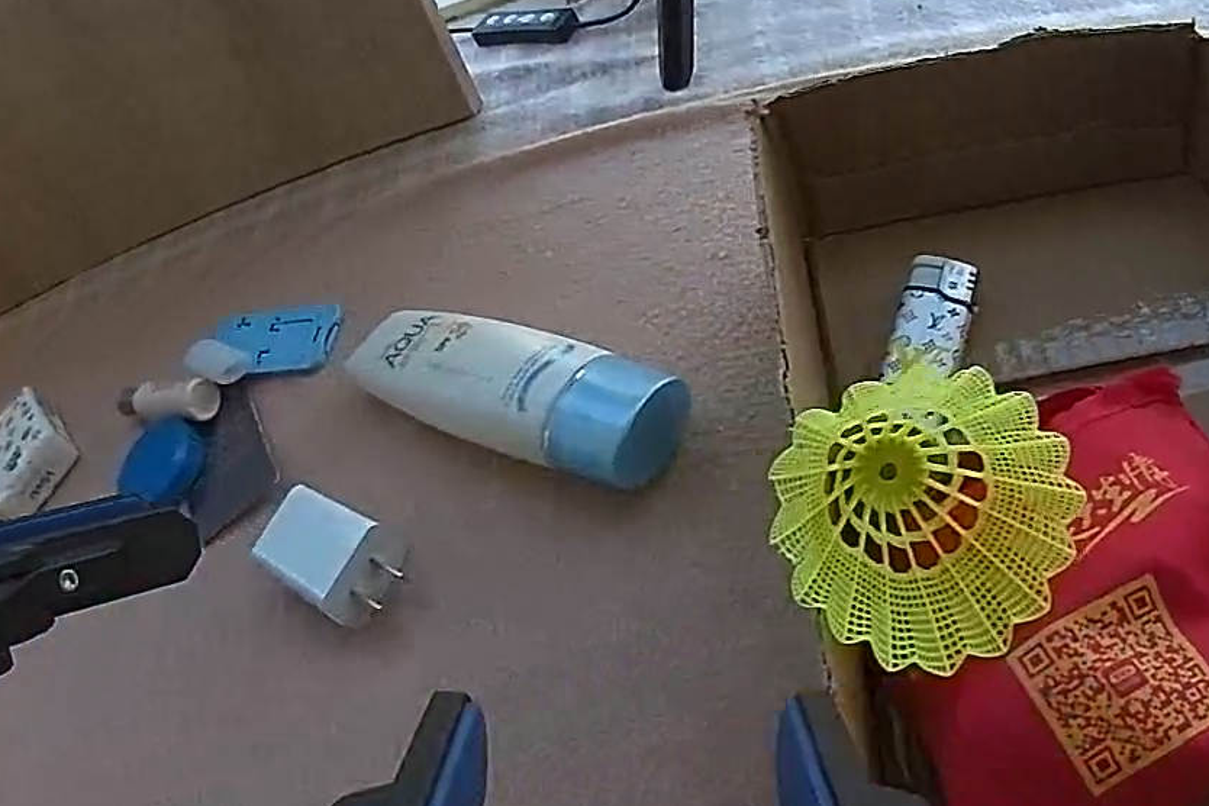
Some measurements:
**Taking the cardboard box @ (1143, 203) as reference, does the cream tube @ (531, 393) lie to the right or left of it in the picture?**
Left.

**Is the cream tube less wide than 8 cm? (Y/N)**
Y.

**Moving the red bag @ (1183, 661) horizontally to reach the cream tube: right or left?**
Left.

